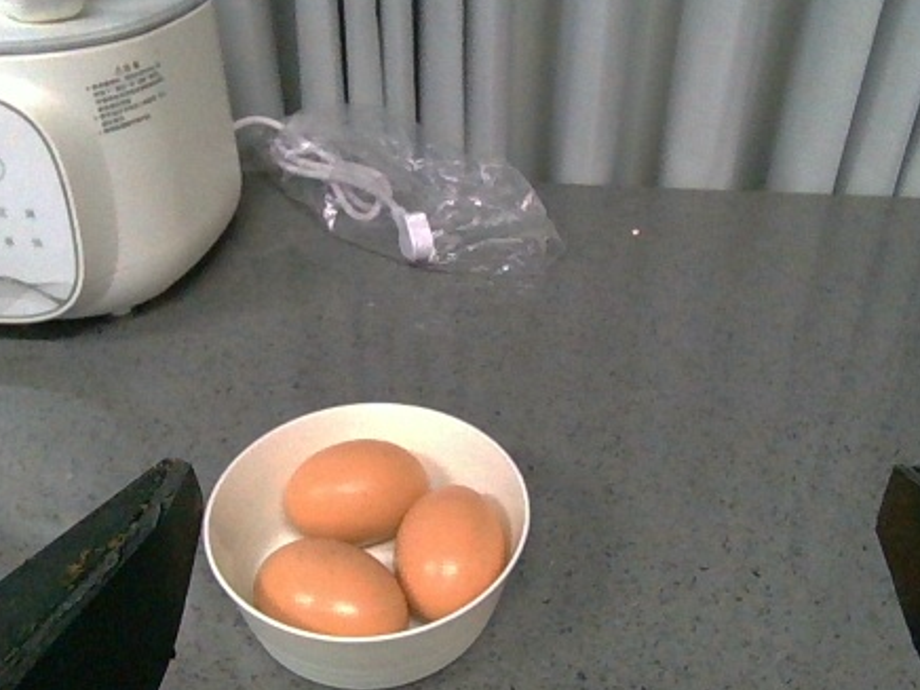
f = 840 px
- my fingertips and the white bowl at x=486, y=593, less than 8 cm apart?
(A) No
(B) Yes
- (A)
